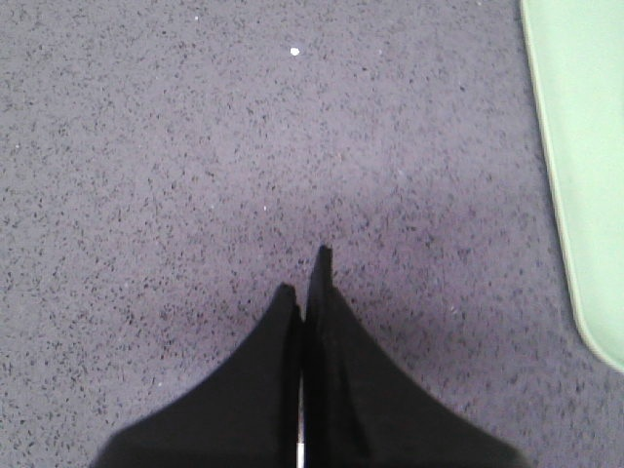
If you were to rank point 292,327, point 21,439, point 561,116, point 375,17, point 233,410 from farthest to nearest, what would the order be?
point 375,17 > point 561,116 > point 21,439 > point 292,327 > point 233,410

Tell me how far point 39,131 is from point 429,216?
260 mm

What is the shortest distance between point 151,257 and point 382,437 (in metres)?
0.251

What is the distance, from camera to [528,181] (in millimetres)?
288

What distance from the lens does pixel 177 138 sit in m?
0.312

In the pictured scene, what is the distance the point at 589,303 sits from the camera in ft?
0.855

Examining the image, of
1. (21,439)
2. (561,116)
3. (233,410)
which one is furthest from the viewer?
(561,116)

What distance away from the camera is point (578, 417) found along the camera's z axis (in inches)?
9.78

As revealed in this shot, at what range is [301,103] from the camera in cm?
31.5

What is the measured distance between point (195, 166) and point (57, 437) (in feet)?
0.560

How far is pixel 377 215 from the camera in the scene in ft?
0.945

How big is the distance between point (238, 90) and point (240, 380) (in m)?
0.270

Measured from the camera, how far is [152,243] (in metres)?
0.292

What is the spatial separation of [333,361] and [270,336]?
15mm

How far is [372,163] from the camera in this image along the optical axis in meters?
0.299

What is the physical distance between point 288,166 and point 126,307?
12.8 cm

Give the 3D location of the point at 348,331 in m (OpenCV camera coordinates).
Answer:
(0.007, 0.024, 0.094)

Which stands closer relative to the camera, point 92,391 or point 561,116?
point 92,391

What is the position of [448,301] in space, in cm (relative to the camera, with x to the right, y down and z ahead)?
(7.7, 5.0, 27.0)

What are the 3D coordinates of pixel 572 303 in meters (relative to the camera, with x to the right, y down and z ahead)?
(0.138, 0.049, 0.257)

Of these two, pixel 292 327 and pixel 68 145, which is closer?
pixel 292 327

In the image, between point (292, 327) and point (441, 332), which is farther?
point (441, 332)

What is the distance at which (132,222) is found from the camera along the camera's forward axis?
0.974 feet
